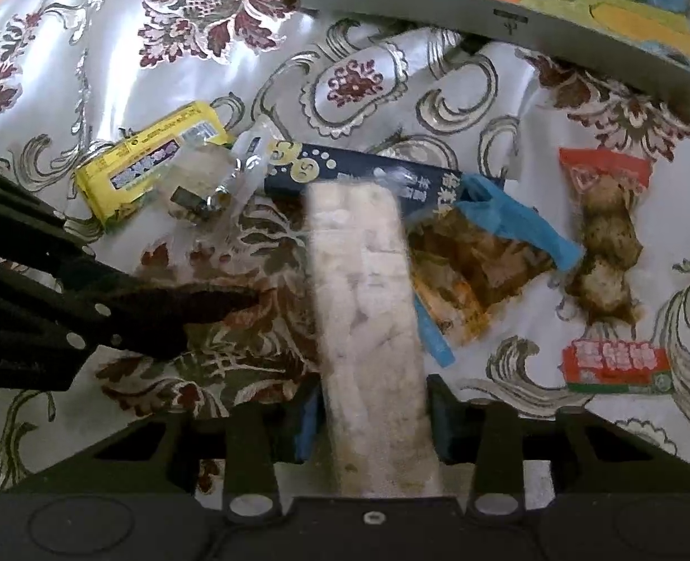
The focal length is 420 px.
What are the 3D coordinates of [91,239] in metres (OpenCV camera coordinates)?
(-0.161, -0.026, 0.230)

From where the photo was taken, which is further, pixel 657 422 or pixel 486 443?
pixel 657 422

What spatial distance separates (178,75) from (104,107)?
6.3 cm

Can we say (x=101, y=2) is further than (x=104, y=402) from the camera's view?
Yes

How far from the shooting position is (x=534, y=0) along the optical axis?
0.270m

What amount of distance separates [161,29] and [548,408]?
0.381m

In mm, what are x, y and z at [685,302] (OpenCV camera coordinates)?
(188, 12, 175)

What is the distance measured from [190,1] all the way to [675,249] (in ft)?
1.357

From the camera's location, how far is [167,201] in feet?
0.749

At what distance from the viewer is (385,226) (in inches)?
5.79

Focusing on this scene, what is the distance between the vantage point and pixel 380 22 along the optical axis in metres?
0.289

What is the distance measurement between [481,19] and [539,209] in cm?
13.8

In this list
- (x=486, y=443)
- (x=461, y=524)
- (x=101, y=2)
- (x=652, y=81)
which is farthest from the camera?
(x=101, y=2)

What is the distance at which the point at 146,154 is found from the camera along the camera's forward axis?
0.252 metres

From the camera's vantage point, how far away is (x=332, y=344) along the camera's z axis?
0.428 ft

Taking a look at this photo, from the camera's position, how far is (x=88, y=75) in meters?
0.260

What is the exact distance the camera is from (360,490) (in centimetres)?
11.2

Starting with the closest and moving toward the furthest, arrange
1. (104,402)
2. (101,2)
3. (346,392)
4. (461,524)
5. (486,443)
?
(461,524) < (486,443) < (346,392) < (104,402) < (101,2)

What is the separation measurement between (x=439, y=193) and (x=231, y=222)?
11.8 centimetres

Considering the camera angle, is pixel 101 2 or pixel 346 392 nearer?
pixel 346 392

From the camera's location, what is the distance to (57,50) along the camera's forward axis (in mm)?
281

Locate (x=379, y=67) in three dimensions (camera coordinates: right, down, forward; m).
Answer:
(0.021, -0.144, 0.258)

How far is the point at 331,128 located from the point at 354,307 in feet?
0.497
